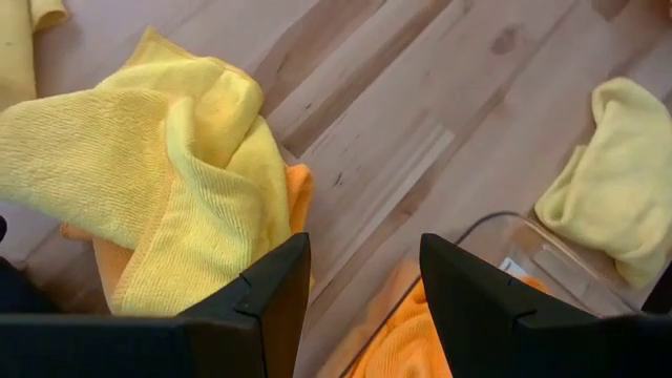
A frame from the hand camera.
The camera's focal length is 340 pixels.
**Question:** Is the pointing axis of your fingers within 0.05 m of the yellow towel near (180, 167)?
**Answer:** No

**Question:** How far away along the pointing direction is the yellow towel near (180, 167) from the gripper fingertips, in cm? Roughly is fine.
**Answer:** Approximately 10 cm.

